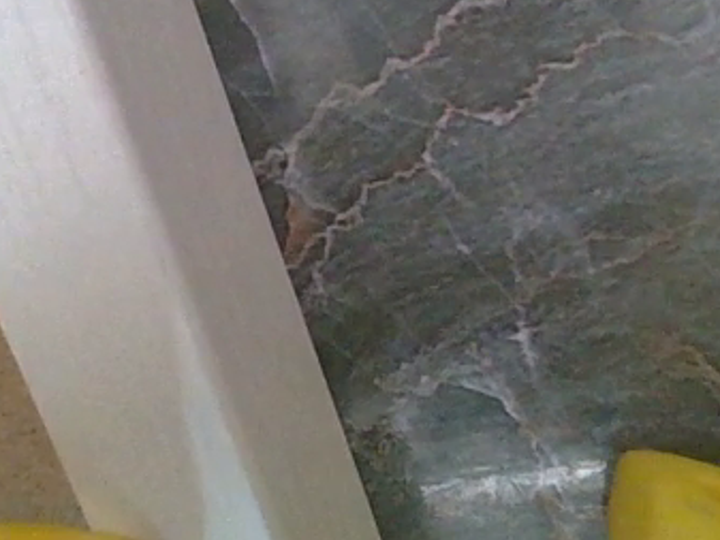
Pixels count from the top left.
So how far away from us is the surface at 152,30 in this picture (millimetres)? 72
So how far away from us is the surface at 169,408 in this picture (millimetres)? 78
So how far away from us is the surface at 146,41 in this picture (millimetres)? 71
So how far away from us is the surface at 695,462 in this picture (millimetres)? 90
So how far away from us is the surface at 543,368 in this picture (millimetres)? 95
